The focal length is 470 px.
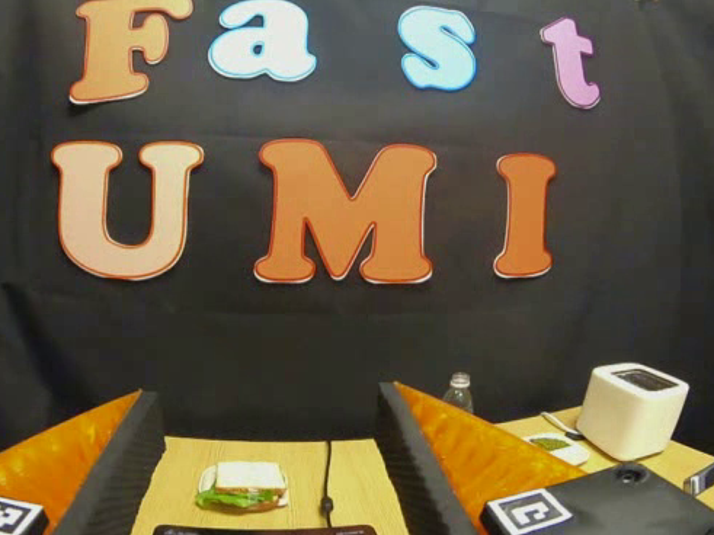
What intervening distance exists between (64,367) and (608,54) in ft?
4.95

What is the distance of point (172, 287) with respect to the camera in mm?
866

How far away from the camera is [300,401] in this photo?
94.8 centimetres

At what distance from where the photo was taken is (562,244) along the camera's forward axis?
96.6cm

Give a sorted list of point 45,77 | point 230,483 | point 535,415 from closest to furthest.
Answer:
point 230,483
point 45,77
point 535,415

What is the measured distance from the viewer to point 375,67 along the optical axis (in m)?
0.88

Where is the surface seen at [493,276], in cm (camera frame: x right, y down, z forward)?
(28.9, 3.0, 95.9)

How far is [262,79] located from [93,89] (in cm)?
36.2

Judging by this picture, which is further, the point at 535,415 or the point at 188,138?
the point at 535,415

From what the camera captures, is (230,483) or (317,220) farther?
(317,220)

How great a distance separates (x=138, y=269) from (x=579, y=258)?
939 millimetres

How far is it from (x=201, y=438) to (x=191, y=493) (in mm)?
298

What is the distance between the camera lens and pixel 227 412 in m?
0.93

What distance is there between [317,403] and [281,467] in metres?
0.20

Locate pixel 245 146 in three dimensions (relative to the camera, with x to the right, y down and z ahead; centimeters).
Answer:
(-21.2, -26.3, 84.2)

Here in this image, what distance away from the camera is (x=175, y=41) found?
797 mm

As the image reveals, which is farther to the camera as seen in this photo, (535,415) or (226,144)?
(535,415)

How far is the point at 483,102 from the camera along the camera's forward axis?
90.3 centimetres

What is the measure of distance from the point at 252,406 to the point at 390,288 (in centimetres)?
39.9

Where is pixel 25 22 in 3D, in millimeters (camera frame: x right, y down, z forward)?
(-733, -610, 708)

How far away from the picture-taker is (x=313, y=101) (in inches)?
33.95

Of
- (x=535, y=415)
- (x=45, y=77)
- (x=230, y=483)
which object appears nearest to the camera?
(x=230, y=483)

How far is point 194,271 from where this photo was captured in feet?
2.84
